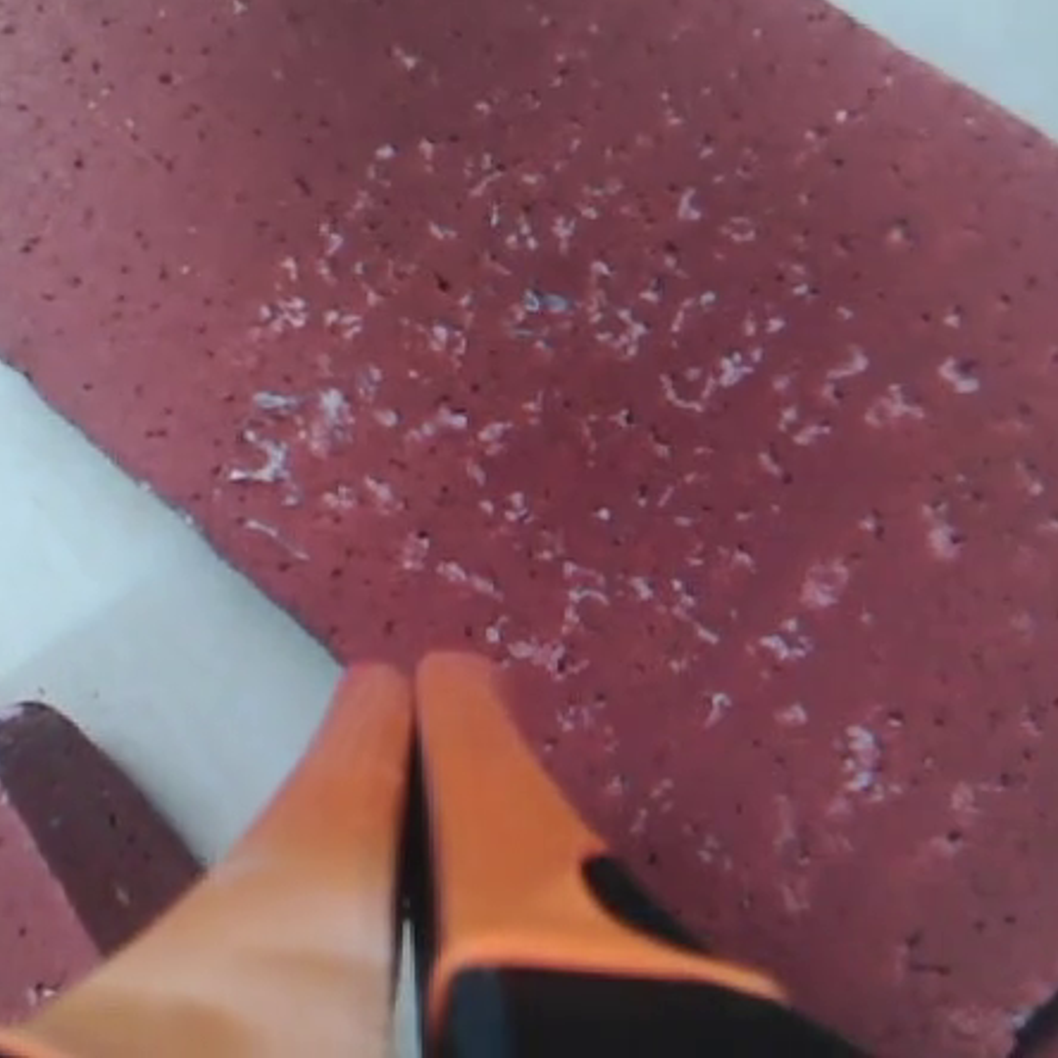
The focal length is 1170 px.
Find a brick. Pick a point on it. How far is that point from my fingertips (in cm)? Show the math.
Where the fingertips would meet: at (420, 746), depth ≈ 12.0 cm
Brick: at (584, 318), depth ≈ 17.0 cm
Ahead = object depth - fingertip depth = 17.0 - 12.0 = 5.0 cm
Right of the fingertips ≈ 2.4 cm
Down from the fingertips ≈ -4.9 cm
Distance = √(ahead² + right² + down²) = √(5.0² + 2.4² + (-4.9)²) = 7.4 cm
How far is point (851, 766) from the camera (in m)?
0.155
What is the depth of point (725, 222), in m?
0.169
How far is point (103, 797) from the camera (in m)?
0.203
